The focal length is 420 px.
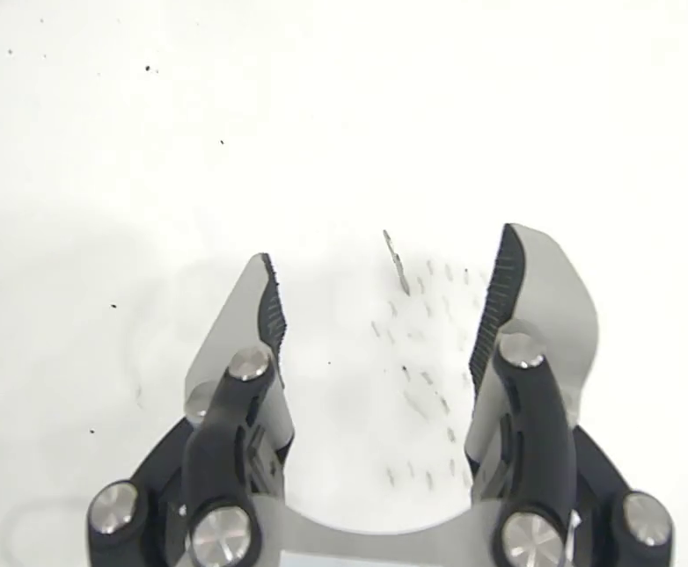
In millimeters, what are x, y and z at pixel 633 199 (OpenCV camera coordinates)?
(145, -42, 194)

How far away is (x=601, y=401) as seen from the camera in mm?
196

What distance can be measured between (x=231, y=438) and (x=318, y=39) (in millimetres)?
186

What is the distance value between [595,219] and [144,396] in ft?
0.751

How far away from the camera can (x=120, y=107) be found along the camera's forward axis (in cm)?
18.9

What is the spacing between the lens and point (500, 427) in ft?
0.234

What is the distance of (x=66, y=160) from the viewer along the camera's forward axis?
0.624 feet

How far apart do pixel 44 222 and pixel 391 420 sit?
18.5 centimetres

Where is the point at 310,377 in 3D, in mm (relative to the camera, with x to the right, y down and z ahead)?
(-13, 42, 192)

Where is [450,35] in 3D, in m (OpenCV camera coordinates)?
(0.053, -0.121, 0.190)

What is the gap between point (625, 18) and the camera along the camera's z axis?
191mm

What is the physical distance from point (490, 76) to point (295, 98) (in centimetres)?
9.5

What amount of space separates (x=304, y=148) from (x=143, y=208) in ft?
0.261

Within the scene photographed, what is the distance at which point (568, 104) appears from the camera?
19.2 centimetres

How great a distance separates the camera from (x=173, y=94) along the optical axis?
189mm

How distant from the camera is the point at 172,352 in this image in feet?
0.636

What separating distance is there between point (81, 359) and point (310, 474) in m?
0.118

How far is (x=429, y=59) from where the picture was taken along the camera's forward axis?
0.624ft
